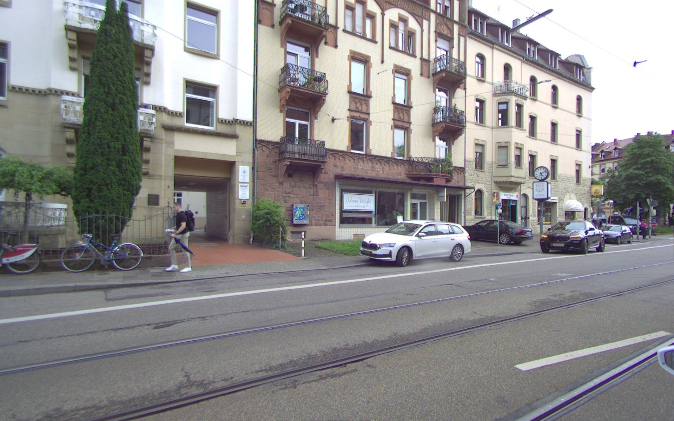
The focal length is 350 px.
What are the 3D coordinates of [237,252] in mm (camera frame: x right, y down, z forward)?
(-3786, 1412, 12776)

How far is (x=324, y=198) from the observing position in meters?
19.7

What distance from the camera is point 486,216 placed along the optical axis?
27.9 metres

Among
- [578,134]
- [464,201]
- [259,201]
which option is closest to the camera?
[259,201]

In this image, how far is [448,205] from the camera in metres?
27.0

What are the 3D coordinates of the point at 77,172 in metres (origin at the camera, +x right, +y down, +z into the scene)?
(-7.03, -1.04, 9.28)

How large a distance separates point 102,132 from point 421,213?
20.5 m

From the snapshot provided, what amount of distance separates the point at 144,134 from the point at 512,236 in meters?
20.2

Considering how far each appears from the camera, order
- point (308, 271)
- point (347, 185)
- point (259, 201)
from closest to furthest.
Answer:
point (308, 271), point (259, 201), point (347, 185)

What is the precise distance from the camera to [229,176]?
17.2m

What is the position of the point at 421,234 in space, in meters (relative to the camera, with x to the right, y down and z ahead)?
(2.84, 0.73, 12.01)

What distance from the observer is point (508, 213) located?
30265mm

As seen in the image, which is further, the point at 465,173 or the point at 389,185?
the point at 465,173

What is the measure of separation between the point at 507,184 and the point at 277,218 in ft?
70.8

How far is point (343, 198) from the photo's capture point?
2037cm

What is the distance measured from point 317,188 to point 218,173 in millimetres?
5388

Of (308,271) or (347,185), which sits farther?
(347,185)

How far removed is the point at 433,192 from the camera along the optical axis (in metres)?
24.6

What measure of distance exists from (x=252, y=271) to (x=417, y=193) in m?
18.4

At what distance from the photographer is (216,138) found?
1626cm

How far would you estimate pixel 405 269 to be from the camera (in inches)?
404

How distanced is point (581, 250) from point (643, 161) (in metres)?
42.4

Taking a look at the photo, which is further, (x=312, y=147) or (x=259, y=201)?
(x=312, y=147)
